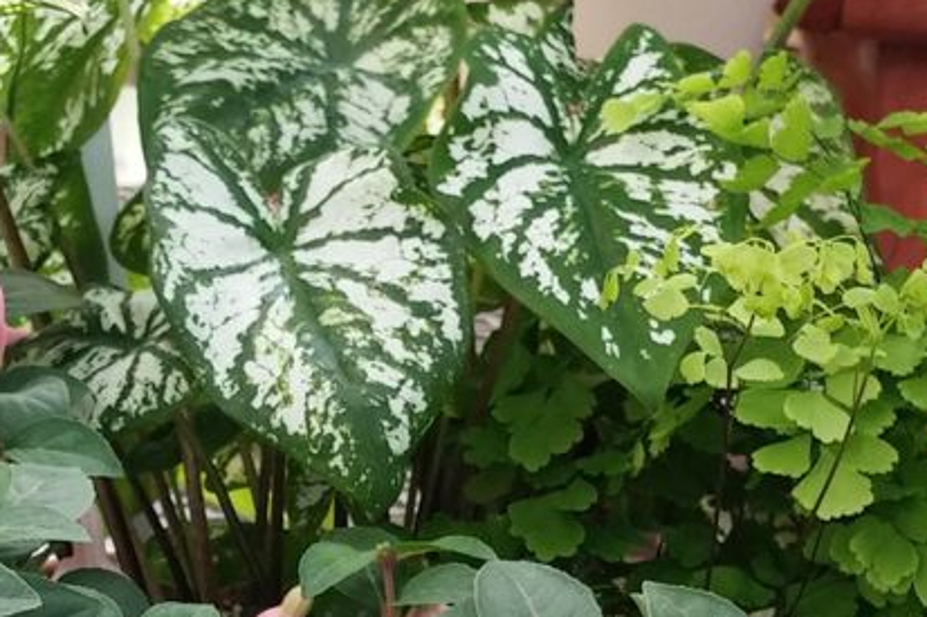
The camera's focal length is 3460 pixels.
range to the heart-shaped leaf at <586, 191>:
39.8 inches.
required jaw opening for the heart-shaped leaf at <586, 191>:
3.0 inches.
